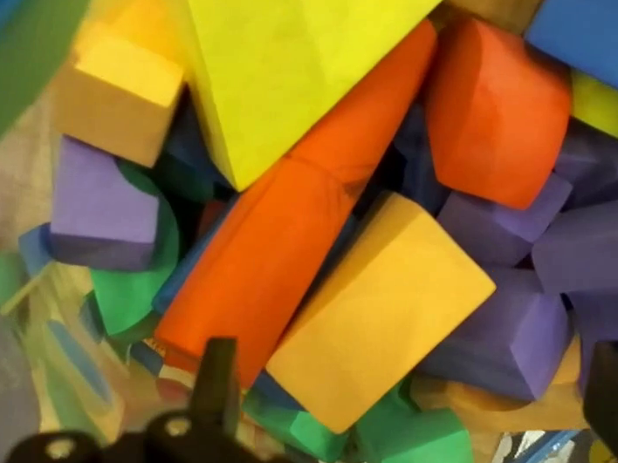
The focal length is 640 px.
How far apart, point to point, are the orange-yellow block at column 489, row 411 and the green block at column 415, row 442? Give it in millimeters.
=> 46 millimeters
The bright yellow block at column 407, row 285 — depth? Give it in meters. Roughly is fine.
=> 0.21 meters
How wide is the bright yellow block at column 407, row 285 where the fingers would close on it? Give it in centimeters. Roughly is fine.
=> 4 centimeters
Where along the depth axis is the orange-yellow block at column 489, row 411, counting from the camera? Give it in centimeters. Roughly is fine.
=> 29 centimeters
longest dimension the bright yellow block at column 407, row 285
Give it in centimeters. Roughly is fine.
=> 7 centimeters
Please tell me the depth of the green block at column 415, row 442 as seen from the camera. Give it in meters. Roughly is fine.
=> 0.26 meters
